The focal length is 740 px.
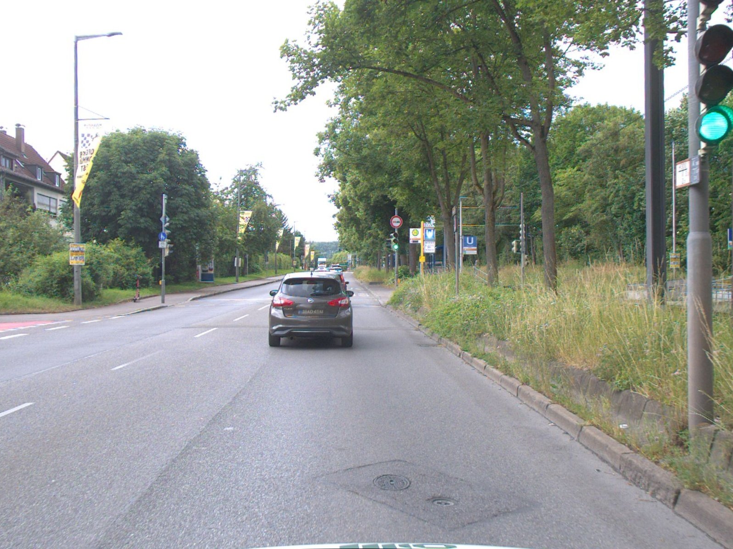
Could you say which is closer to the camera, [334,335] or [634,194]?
[334,335]

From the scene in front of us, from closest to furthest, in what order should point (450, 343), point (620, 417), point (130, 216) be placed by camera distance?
point (620, 417) < point (450, 343) < point (130, 216)

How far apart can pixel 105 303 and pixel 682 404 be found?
1213 inches

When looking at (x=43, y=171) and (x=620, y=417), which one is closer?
(x=620, y=417)

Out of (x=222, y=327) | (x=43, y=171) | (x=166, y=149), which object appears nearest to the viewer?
(x=222, y=327)

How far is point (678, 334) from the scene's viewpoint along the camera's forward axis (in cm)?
672

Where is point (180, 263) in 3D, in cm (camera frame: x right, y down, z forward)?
(-1479, -85, 5865)

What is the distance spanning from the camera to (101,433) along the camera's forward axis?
7094 millimetres

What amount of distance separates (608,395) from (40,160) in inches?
2600

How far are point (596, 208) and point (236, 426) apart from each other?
4958cm

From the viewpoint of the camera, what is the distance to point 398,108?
888 inches

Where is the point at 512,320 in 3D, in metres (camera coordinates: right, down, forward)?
(2.59, 0.78, 13.16)

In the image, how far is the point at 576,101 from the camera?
73.9 feet

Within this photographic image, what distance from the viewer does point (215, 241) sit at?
192ft

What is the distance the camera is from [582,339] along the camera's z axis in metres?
8.88

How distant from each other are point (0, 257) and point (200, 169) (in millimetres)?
17361

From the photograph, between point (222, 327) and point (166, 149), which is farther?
point (166, 149)

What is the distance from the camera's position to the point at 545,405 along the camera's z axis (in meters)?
8.37

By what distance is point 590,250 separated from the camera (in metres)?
60.4

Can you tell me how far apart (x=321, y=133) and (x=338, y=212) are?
39.4 meters

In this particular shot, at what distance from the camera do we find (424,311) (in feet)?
76.0

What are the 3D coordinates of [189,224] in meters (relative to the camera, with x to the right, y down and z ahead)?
(-11.18, -2.98, 46.55)

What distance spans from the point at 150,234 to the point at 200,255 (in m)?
10.2
